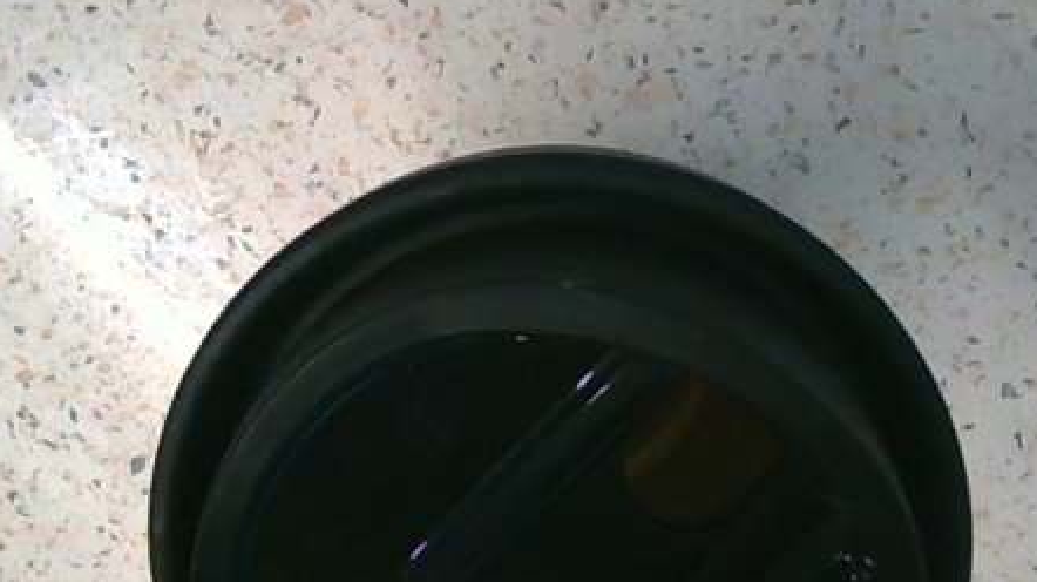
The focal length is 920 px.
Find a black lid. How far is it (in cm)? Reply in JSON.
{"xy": [564, 489], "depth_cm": 8.5}
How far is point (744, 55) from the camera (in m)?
0.193
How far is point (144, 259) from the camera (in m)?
0.206
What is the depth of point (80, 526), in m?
0.219
